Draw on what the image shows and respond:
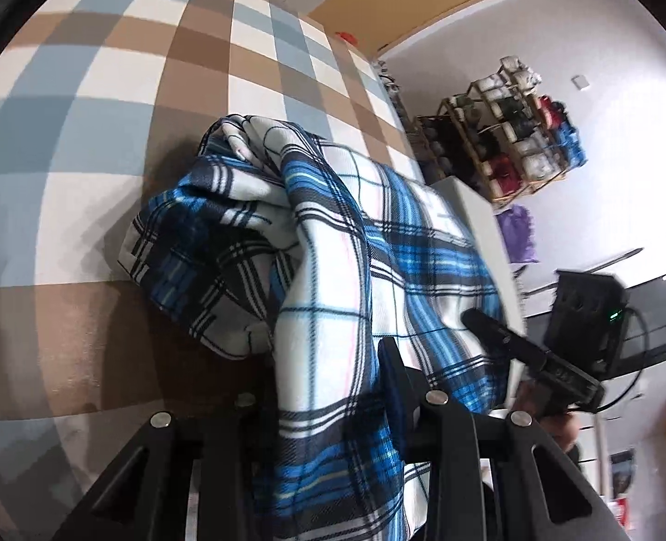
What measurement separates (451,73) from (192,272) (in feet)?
6.398

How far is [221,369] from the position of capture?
13.2 cm

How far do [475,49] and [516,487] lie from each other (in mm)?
2080

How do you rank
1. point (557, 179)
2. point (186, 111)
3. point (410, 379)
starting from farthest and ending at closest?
1. point (557, 179)
2. point (186, 111)
3. point (410, 379)

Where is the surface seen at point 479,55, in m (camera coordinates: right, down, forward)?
(0.902, -1.355, 1.235)

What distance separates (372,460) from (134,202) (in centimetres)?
16.2

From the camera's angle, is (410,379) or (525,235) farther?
(525,235)

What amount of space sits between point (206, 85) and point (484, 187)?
1.249 meters

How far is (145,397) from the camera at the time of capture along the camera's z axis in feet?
0.332

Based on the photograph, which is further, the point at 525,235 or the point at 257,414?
the point at 525,235

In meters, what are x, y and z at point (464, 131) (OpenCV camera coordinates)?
(0.612, -0.656, 1.126)

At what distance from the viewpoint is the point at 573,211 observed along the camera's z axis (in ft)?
3.330

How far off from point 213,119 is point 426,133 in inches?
54.09

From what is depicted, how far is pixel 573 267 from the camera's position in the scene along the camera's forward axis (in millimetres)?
1030

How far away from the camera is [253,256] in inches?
4.35

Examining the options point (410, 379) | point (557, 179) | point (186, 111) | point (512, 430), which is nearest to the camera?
point (512, 430)

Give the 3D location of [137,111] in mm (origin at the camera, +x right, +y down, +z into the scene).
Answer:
(-123, -100, 128)

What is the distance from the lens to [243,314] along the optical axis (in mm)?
116

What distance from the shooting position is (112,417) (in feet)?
0.287

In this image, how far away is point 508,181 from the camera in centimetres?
105.3

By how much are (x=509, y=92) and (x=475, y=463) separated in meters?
1.452

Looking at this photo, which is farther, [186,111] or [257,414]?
[186,111]

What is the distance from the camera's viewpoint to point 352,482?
85 millimetres
